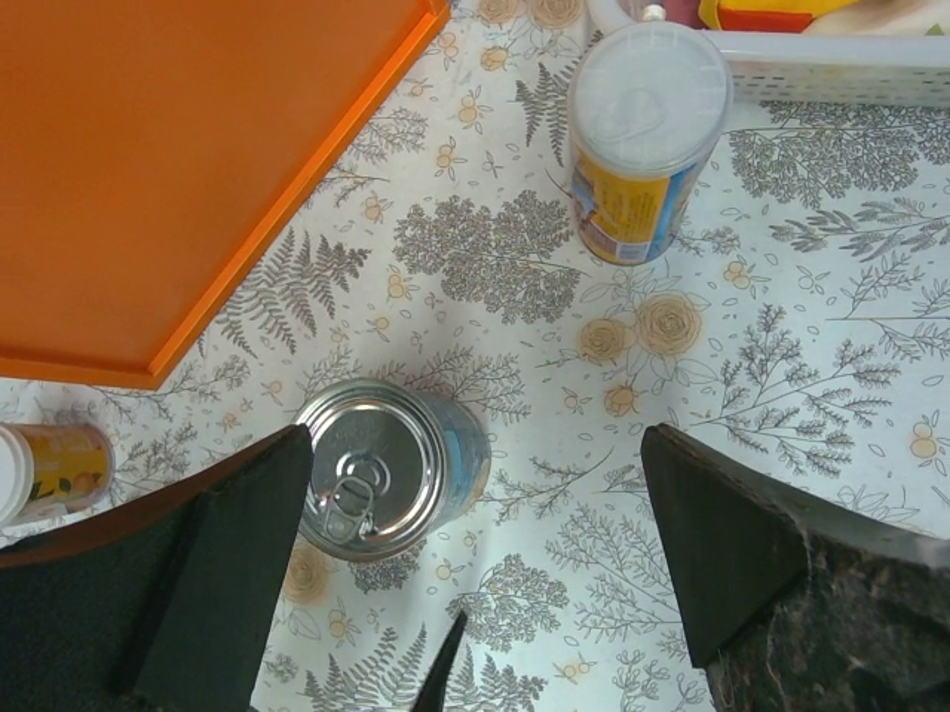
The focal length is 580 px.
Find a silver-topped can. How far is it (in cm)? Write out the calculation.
Location: (401, 456)
Endpoints: (391, 385), (398, 552)
Size in the image = sqrt((398 - 391)**2 + (552 - 385)**2) = 167 px
Actual size ~ 7.6 cm
Depth = focal length * actual size / size in the image = 580 * 7.6 / 167 = 26.4 cm
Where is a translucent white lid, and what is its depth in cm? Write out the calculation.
Location: (650, 89)
Endpoints: (569, 97), (731, 97)
Size in the image = 731 - 569 = 162 px
Actual size ~ 6.4 cm
Depth = focal length * actual size / size in the image = 580 * 6.4 / 162 = 22.9 cm
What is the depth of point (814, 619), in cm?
7.4
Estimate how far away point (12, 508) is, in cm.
34.9
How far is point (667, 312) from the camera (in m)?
0.36
